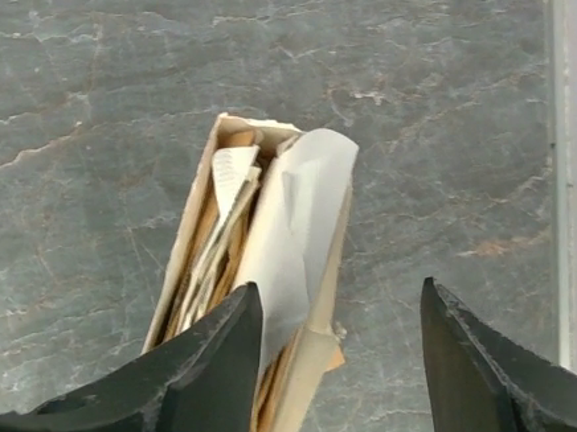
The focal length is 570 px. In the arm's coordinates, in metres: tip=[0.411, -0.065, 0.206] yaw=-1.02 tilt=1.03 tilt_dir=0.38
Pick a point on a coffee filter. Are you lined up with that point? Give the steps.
Coffee filter: pixel (298, 231)
Going straight down, the gripper lands at: (301, 296)
Offset right in the picture ≈ -0.002 m
Offset up in the picture ≈ 0.022 m
Picture right, in the arm's axes = (cos(yaw), sin(yaw)) = (cos(-1.02), sin(-1.02)) = (0.523, -0.852)
Picture up, in the arm's axes = (-sin(yaw), cos(yaw)) = (0.852, 0.523)
Move = offset right · picture right + offset up · picture up = -0.002 · (0.523, -0.852) + 0.022 · (0.852, 0.523) = (0.018, 0.013) m
Target = tip + move = (0.411, -0.065) + (0.018, 0.013) = (0.429, -0.052) m
Length of the move = √(0.018² + 0.013²) = 0.022 m
Lined up (within 0.02 m)? 0.022 ≥ 0.02, so no
